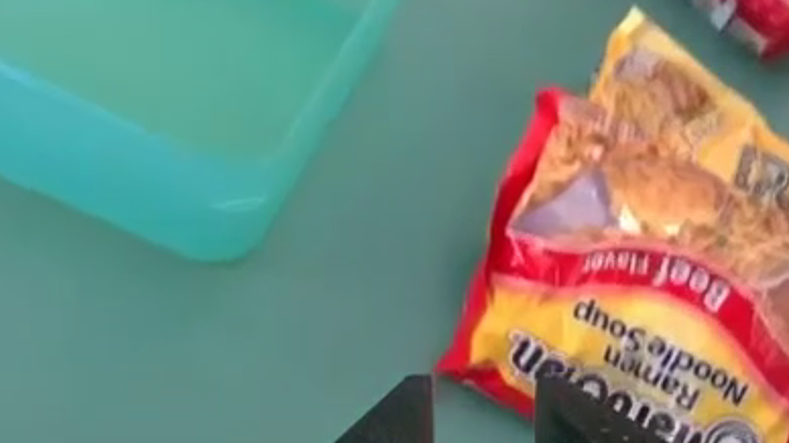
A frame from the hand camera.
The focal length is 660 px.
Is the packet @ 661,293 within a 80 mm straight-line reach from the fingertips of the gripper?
No

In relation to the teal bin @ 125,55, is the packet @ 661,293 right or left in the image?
Right

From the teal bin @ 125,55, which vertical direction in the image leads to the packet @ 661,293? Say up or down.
Down

